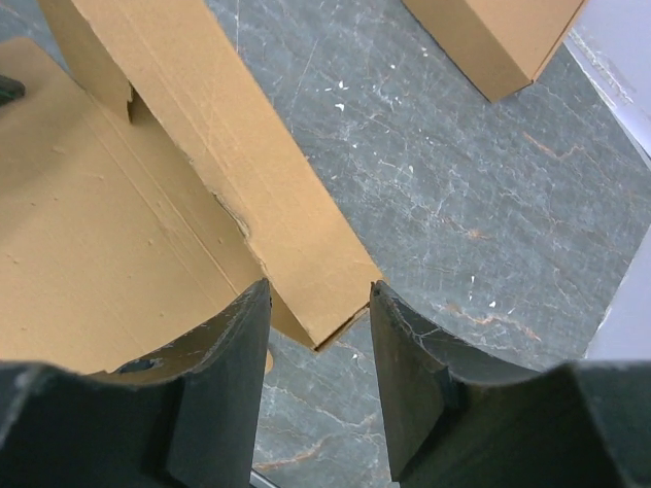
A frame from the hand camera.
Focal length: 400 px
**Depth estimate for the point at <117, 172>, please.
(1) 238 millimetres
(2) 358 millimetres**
2

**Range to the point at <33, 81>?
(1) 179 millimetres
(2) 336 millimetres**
2

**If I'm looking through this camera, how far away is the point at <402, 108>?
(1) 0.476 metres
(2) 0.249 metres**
1

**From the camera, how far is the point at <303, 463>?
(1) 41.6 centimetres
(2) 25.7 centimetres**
1

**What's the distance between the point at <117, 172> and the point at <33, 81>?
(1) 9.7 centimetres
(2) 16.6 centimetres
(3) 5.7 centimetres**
1

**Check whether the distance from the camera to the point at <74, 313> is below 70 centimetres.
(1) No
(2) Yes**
2

